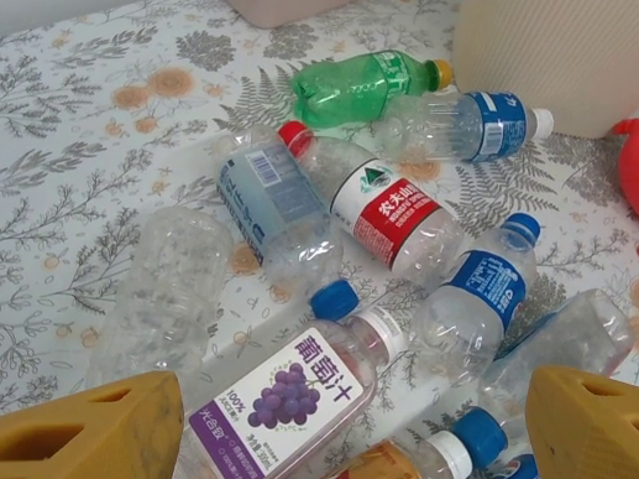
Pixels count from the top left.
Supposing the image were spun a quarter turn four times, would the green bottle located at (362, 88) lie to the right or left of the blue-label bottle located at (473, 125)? left
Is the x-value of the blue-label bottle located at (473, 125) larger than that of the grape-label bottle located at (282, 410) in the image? yes
